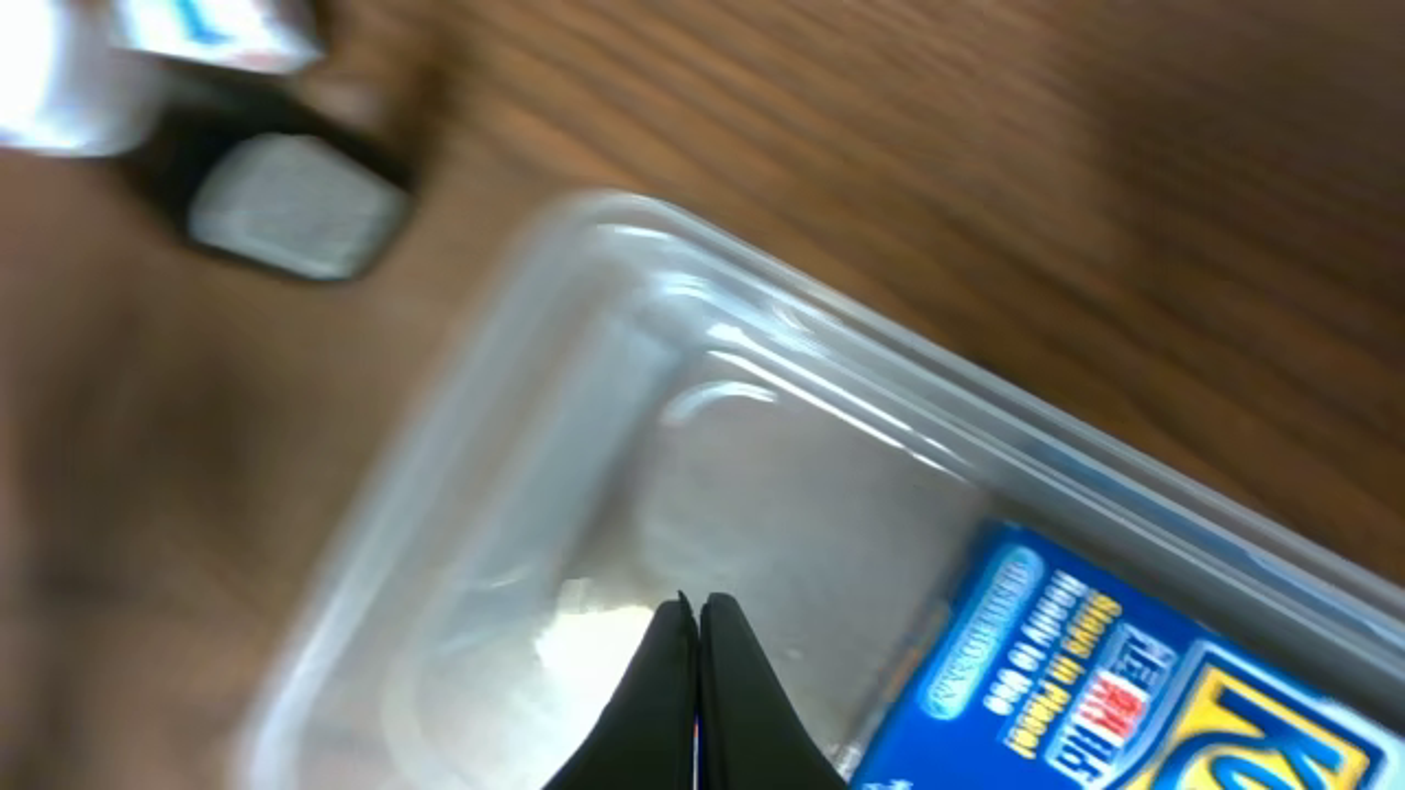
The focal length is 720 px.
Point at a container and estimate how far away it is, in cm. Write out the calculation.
Position in the image: (694, 435)
Edges: (797, 275), (824, 748)
Apparent size = √((824 − 797)² + (748 − 275)²) = 474 px
Real size ≈ 13.7 cm
Distance = focal length × real size ÷ apparent size = 720 × 13.7 ÷ 474 = 20.8 cm
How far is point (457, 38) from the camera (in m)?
0.242
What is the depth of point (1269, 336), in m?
0.191
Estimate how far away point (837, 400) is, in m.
0.209
